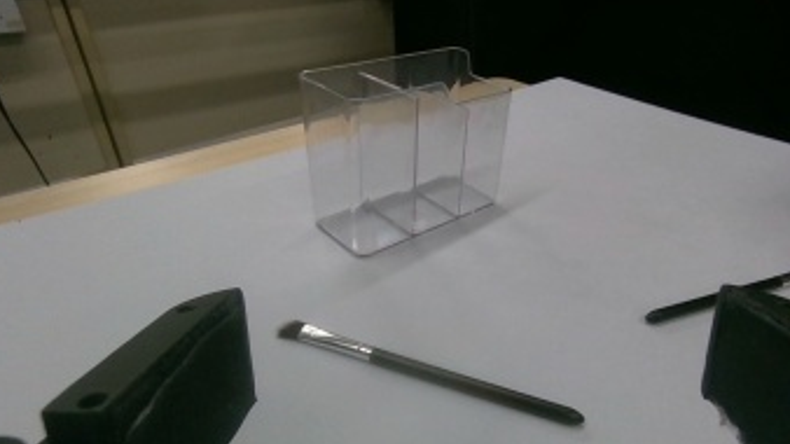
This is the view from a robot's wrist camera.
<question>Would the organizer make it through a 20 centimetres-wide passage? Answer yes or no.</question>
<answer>Yes</answer>
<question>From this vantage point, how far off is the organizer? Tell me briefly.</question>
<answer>Somewhere near 28.4 centimetres.</answer>
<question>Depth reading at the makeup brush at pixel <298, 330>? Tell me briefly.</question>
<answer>About 26.2 centimetres from the camera.</answer>
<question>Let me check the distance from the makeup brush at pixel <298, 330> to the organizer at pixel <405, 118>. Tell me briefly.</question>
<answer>approx 13.1 centimetres</answer>
